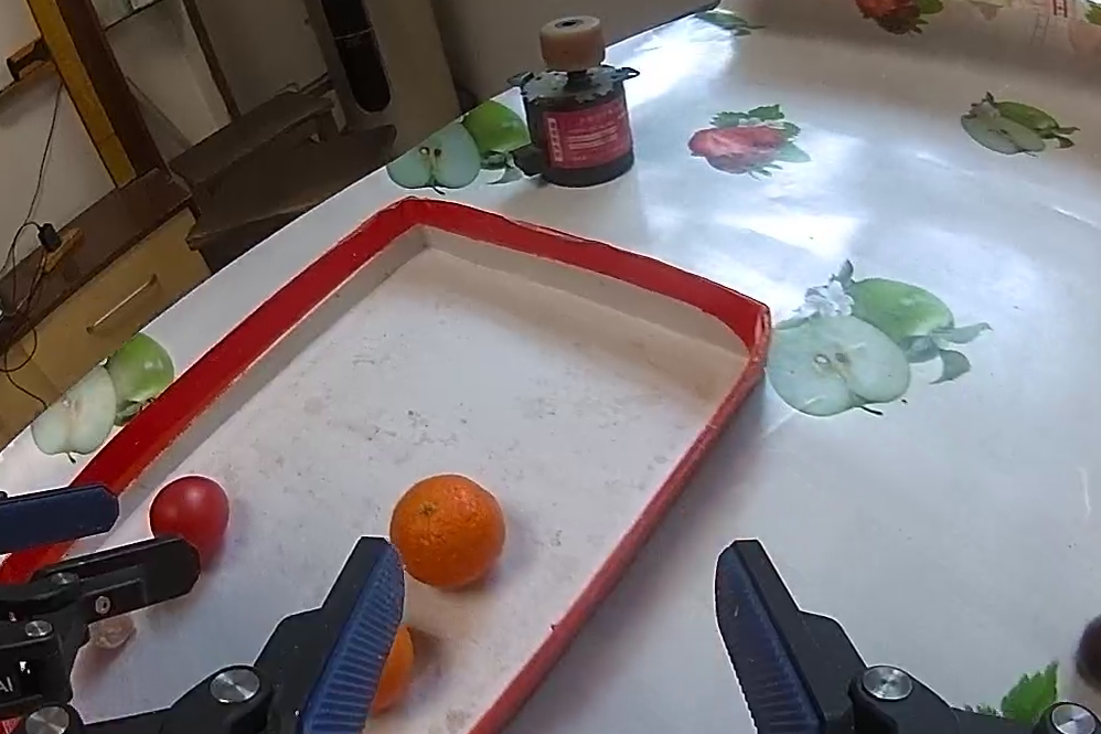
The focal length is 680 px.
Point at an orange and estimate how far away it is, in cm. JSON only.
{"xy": [448, 525], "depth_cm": 19.7}
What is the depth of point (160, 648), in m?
0.210
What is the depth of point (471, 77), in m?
2.114
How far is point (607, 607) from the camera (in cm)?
20.2
